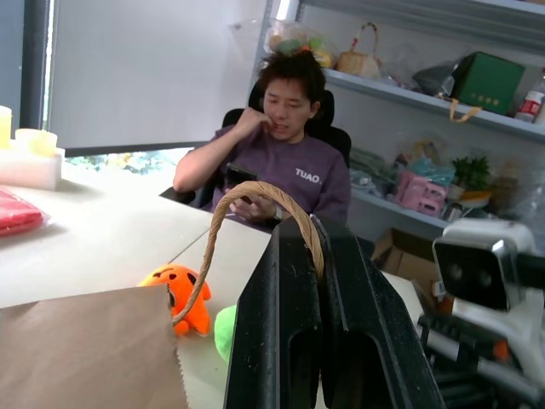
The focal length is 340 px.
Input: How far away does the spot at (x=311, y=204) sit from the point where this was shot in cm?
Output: 104.8cm
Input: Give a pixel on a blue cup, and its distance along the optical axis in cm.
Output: I can't see the blue cup here.
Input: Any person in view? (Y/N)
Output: Y
